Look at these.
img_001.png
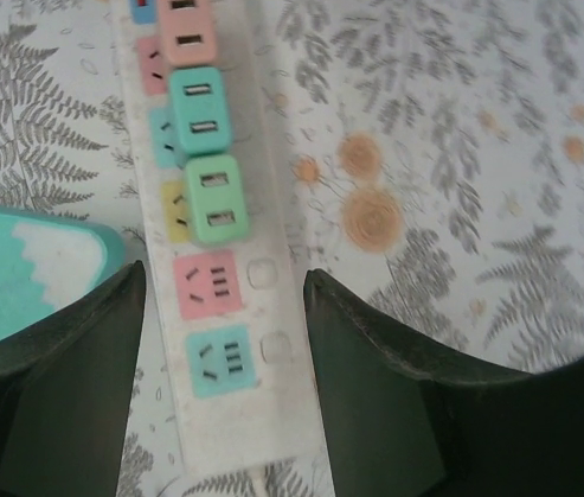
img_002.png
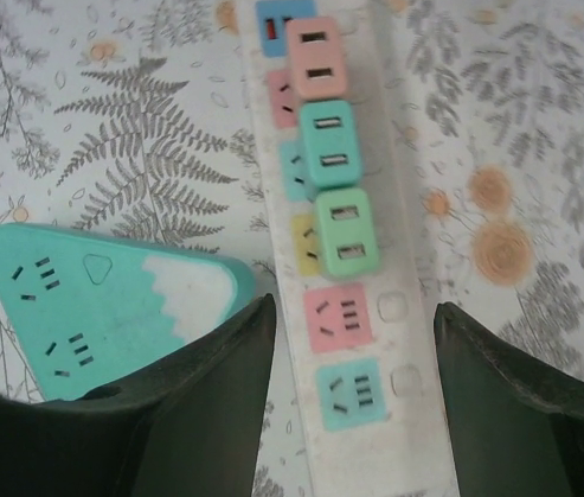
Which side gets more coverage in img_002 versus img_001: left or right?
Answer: left
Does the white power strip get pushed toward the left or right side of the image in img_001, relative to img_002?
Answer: left
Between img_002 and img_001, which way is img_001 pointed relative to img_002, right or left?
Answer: right
